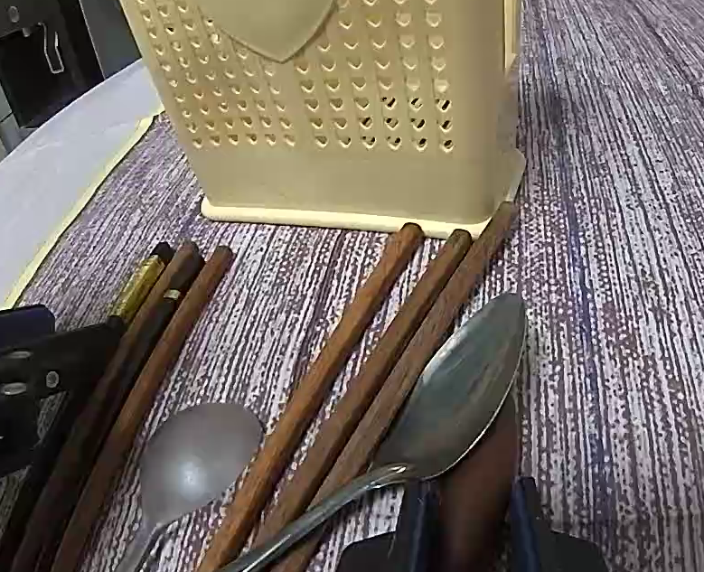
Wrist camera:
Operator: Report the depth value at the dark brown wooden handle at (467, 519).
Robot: 0.116 m, roughly.
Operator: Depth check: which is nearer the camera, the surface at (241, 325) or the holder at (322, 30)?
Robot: That would be the holder at (322, 30).
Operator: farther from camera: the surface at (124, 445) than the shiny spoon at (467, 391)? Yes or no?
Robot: Yes.
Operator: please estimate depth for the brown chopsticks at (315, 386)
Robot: Maybe 0.156 m.
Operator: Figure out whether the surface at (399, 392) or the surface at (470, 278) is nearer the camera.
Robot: The nearer one is the surface at (399, 392).
